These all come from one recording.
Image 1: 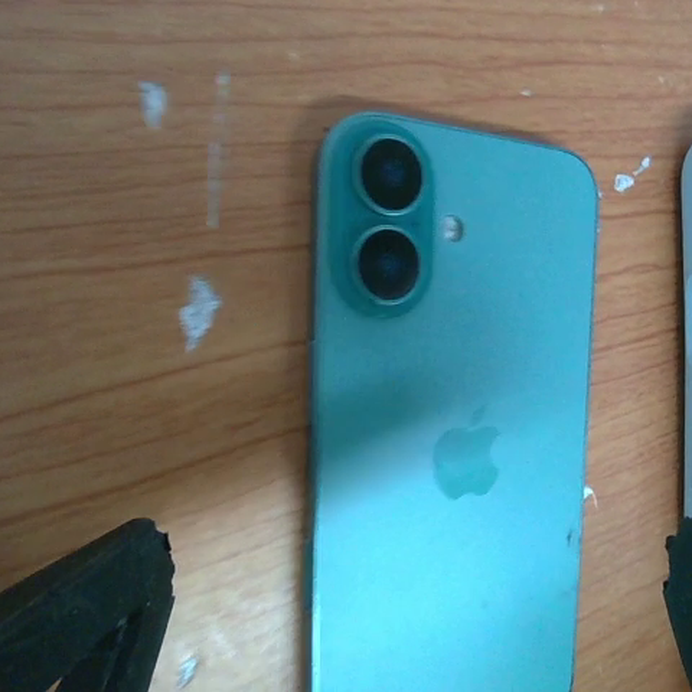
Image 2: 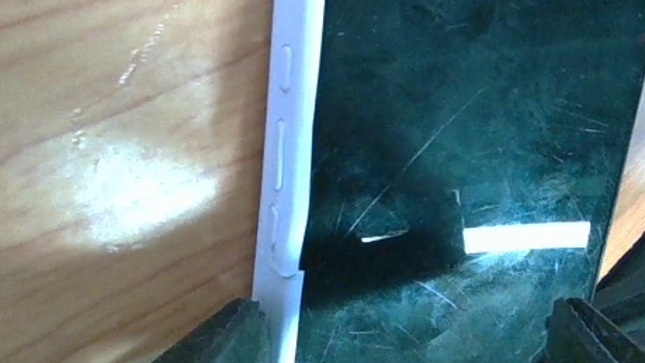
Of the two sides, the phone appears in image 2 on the right.
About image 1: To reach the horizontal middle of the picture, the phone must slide left.
